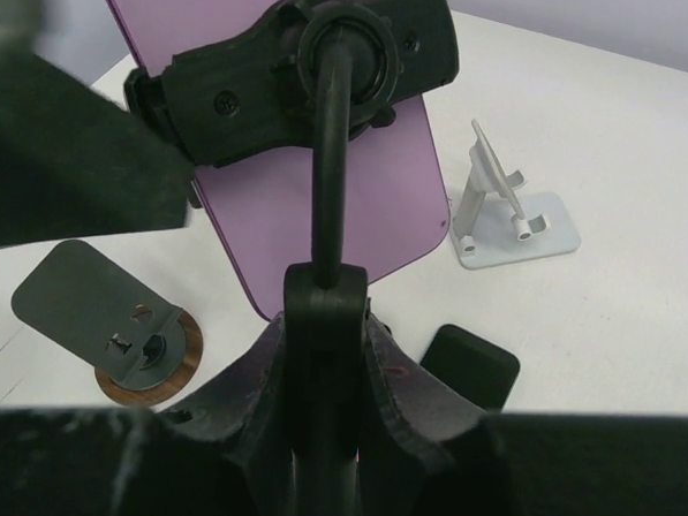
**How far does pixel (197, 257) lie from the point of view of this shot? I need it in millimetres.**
482 millimetres, roughly.

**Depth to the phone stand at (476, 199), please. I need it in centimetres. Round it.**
Depth: 40 centimetres.

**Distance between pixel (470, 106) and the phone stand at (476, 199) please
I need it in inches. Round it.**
Best guess: 8 inches.

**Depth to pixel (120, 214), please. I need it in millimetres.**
I'd say 92 millimetres.

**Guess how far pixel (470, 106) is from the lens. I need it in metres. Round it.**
The camera is 0.56 metres from pixel (470, 106).

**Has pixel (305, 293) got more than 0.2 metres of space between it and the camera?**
no

